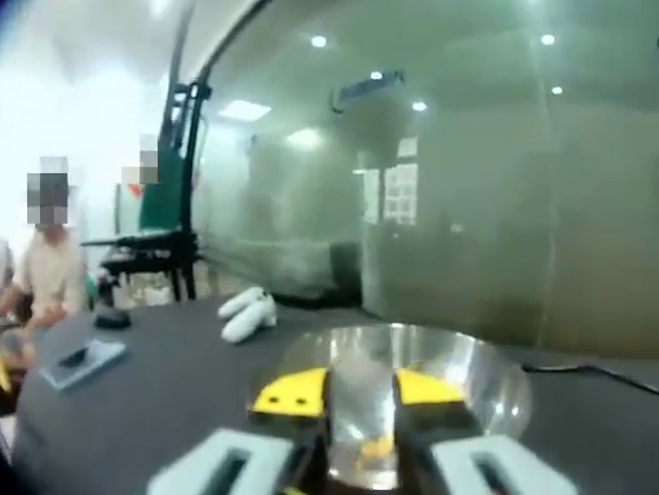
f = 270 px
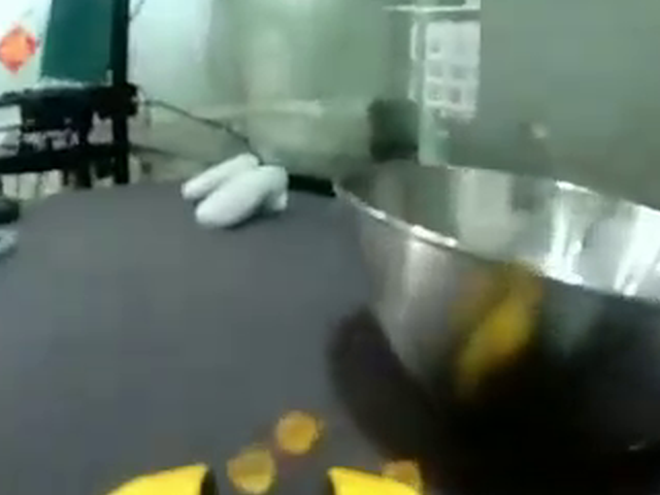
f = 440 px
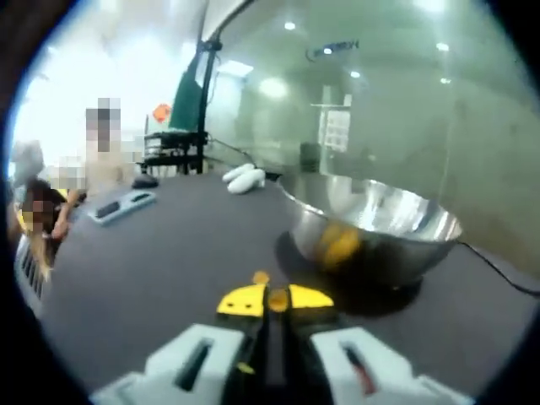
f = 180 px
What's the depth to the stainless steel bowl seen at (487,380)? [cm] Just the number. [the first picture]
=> 17
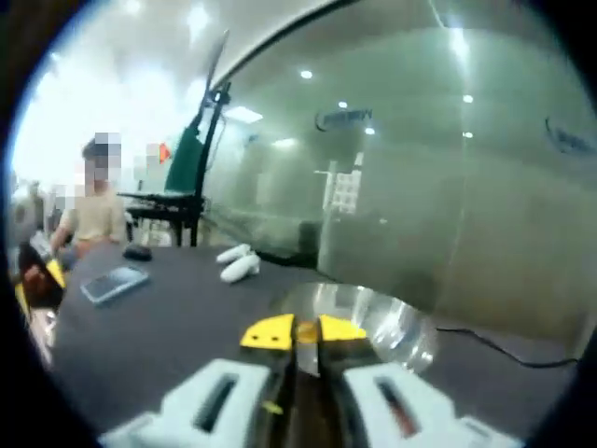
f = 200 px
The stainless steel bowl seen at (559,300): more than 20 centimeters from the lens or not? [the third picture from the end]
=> No
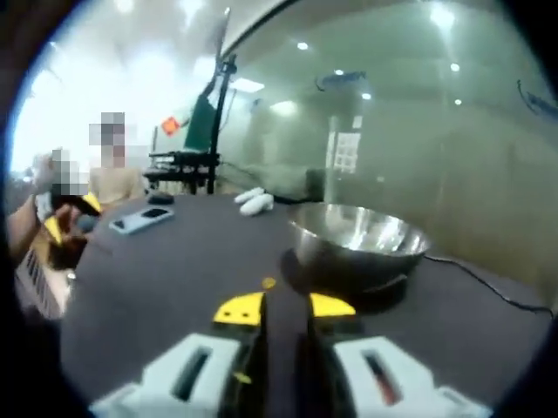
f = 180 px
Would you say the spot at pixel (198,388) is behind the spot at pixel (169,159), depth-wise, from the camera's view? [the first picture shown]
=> No
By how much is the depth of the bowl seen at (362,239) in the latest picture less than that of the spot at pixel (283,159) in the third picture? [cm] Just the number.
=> 48
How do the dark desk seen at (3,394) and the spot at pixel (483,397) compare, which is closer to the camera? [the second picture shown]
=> spot at pixel (483,397)
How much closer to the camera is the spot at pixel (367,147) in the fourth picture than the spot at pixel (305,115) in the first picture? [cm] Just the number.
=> 21
